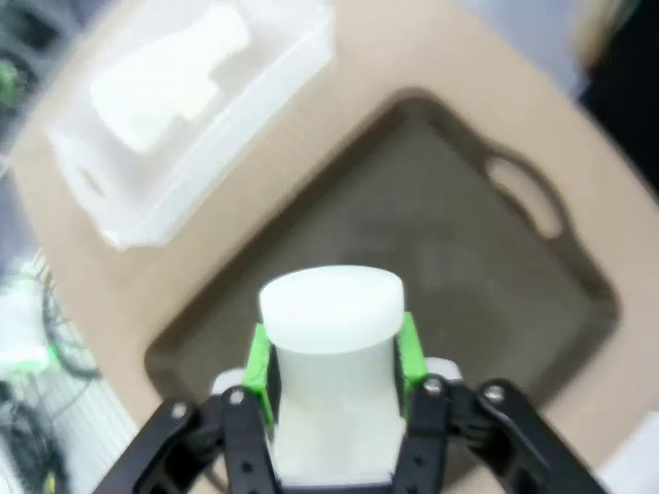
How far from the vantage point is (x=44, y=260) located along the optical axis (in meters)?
0.412

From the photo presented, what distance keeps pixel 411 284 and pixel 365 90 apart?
0.635ft

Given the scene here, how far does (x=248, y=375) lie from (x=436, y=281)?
0.772ft

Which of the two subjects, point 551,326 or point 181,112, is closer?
point 551,326

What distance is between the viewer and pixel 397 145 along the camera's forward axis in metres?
0.326

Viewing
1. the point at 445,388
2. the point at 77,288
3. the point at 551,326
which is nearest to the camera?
the point at 445,388

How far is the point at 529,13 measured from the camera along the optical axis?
1.120 m

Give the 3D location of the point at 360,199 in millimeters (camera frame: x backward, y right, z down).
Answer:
(-333, 28, -52)

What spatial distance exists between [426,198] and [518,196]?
86 millimetres

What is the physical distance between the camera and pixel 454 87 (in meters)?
0.327

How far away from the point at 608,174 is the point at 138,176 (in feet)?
1.661

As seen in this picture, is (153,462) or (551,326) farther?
(551,326)

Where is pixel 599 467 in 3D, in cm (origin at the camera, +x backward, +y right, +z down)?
(-26.8, 28.0, 21.9)

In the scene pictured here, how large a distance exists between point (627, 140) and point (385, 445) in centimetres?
42.7

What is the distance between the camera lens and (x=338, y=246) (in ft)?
1.097

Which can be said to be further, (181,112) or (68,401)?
(68,401)

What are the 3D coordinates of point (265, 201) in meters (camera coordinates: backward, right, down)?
(-0.352, -0.062, -0.053)

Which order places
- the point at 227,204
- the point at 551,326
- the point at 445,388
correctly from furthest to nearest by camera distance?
1. the point at 227,204
2. the point at 551,326
3. the point at 445,388

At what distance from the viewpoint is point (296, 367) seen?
0.124 meters

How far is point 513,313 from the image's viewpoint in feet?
0.991

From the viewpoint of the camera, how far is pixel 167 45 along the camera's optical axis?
38.1cm

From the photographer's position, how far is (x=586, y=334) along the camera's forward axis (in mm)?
283

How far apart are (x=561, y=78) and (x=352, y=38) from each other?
47.02 inches
